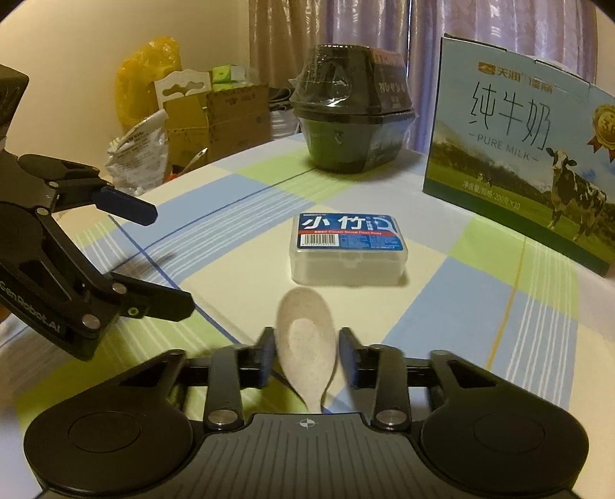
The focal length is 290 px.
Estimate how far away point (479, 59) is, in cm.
20.0
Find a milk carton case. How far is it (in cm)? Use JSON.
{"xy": [522, 151], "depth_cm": 22.4}
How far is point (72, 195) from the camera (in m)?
0.138
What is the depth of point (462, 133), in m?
0.262
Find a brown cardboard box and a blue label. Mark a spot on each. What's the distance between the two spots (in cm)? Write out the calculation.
Brown cardboard box: at (227, 122), depth ≈ 97.6 cm
Blue label: at (331, 231), depth ≈ 21.0 cm
Offset in the image plane ≈ 61.2 cm
Depth offset = 97.6 - 21.0 = 76.6 cm
Total distance = √(offset in the image plane² + depth offset²) = √(61.2² + 76.6²) = 98.0 cm
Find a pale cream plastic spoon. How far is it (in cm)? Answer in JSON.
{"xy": [306, 335], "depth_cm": 14.4}
